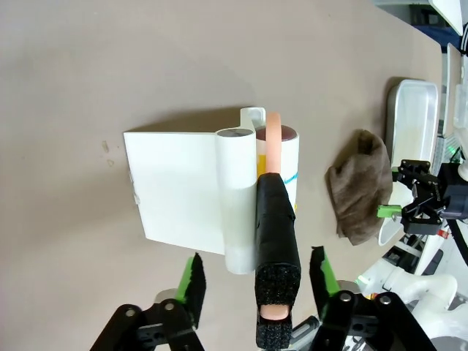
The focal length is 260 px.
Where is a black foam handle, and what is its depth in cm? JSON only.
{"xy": [276, 245], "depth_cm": 11.7}
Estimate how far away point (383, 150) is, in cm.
35.5
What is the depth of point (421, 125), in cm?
54.7
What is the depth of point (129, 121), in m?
0.202
